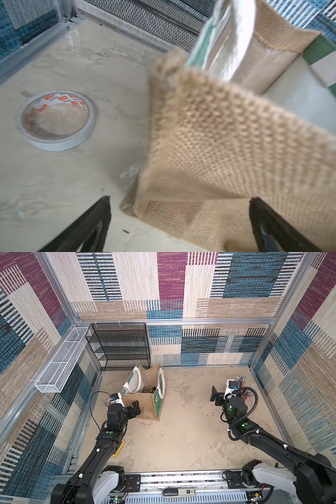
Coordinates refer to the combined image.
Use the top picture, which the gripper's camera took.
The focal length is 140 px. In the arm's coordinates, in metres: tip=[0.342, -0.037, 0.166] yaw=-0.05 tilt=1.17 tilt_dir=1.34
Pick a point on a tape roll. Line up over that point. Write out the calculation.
Tape roll: at (56, 121)
Going straight down, the gripper lands at: (142, 221)
Offset right in the image ≈ -0.156 m
Offset up in the image ≈ 0.121 m
Image right, in the arm's axes = (cos(yaw), sin(yaw)) = (cos(-0.05), sin(-0.05)) = (0.999, -0.050)
Image up, in the arm's axes = (-sin(yaw), cos(yaw)) = (0.050, 0.999)
Move = offset right × image right + offset up × image up = -0.156 × (0.999, -0.050) + 0.121 × (0.050, 0.999) = (-0.150, 0.129) m
New position = tip + move = (0.342, -0.037) + (-0.150, 0.129) = (0.192, 0.092) m
Length of the move = √((-0.150)² + 0.129²) = 0.198 m
Lined up before the move (within 0.02 m)? 0.198 ≥ 0.02, so no
